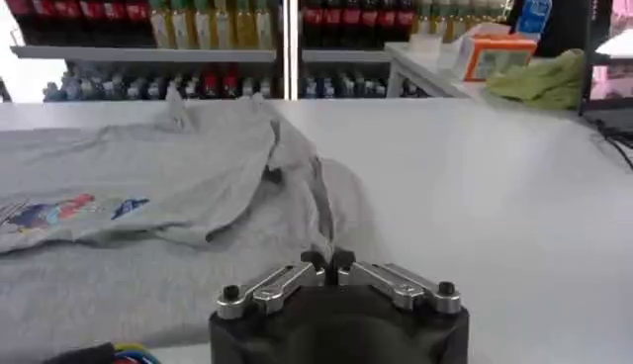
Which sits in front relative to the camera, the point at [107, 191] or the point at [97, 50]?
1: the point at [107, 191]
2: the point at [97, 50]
1

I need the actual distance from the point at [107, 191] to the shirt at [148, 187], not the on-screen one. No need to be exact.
4cm.

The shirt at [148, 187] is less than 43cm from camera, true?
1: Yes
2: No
1

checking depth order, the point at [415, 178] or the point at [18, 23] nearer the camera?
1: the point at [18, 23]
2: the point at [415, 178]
2

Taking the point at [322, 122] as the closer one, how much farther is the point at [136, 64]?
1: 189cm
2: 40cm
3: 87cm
3

